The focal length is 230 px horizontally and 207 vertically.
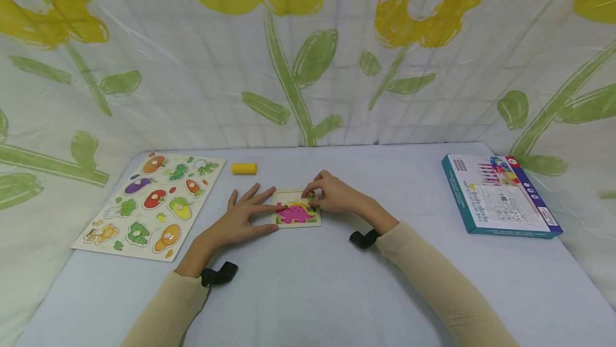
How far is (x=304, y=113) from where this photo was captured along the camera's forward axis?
55.8 cm

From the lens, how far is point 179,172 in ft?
1.926

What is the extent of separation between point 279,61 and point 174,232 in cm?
44.5

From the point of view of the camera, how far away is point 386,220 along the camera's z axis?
41.2 centimetres

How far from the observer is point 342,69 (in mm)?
440

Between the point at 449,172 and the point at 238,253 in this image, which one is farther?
the point at 449,172

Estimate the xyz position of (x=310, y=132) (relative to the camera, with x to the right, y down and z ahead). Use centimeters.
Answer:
(-0.3, -12.1, 60.9)

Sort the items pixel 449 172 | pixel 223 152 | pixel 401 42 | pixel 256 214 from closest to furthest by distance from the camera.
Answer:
1. pixel 401 42
2. pixel 256 214
3. pixel 449 172
4. pixel 223 152

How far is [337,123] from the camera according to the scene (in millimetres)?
570

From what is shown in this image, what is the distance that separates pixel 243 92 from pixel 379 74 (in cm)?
29.1

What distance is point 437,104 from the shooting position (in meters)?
0.529

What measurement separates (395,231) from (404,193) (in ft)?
0.750

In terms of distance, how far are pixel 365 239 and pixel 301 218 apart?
147 mm

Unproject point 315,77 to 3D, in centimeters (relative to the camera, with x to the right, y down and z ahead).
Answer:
(0.8, -21.9, 46.6)

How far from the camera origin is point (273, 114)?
527mm

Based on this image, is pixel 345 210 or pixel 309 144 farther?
pixel 309 144

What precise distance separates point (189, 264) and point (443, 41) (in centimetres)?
62.1

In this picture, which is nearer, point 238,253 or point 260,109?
point 238,253

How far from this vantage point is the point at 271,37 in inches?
15.58

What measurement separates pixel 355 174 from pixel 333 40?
0.336 metres

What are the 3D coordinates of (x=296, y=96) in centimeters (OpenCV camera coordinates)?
(-3.4, -19.6, 52.1)

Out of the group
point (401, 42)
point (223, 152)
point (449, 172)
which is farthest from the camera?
point (223, 152)

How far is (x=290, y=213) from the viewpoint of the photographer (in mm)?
514
